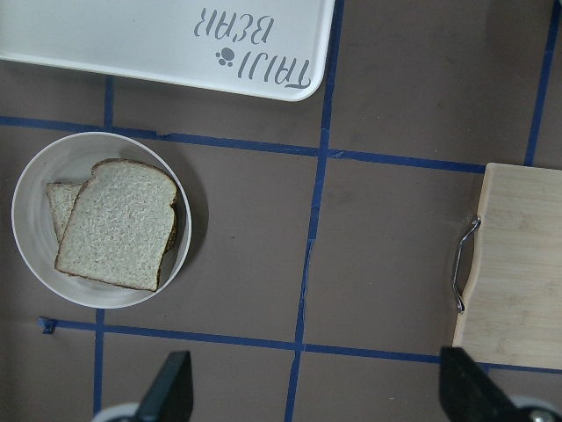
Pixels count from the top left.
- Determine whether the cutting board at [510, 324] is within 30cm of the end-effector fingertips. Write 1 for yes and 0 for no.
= 0
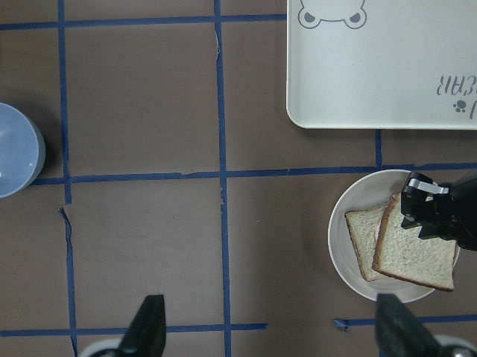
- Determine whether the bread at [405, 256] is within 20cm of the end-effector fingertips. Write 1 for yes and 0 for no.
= 0
